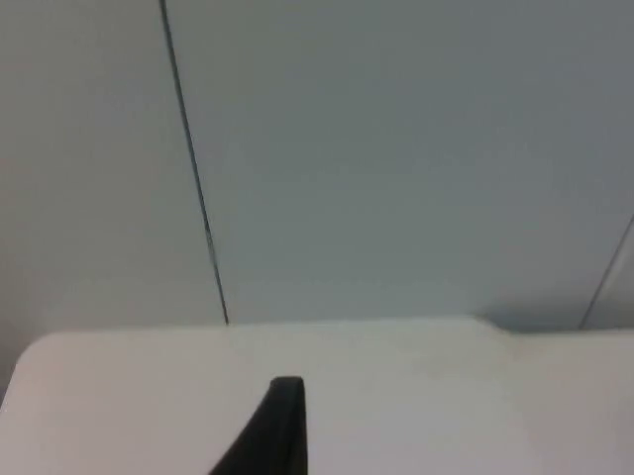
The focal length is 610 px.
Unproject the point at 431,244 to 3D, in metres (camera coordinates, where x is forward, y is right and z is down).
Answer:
(0.576, 0.105, -0.003)

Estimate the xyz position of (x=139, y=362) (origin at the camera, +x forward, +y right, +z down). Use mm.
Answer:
(627, -186, 117)

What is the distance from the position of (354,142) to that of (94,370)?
1.174 ft

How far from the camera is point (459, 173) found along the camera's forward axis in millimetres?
510

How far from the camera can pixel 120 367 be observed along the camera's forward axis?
2.043 ft

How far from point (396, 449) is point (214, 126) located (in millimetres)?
328

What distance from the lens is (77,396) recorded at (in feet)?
1.96

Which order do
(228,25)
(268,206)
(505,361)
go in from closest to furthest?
1. (228,25)
2. (268,206)
3. (505,361)

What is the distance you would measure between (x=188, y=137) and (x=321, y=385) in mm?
282

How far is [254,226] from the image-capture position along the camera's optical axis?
0.55m

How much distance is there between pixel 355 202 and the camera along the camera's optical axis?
20.85 inches

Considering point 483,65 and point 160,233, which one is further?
point 160,233

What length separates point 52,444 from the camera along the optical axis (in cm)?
56.1

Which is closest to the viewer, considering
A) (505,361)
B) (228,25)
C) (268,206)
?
(228,25)

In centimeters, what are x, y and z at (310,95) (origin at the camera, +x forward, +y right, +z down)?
(44.5, -0.7, -11.2)

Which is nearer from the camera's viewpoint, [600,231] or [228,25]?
[228,25]

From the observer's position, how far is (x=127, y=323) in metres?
0.65

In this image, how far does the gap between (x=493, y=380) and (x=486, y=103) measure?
0.29 meters

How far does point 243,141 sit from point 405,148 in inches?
5.09

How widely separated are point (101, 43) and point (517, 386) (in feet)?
1.57

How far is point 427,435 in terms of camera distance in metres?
0.57

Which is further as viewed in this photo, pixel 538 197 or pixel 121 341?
pixel 121 341

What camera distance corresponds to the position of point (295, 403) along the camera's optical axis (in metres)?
0.10
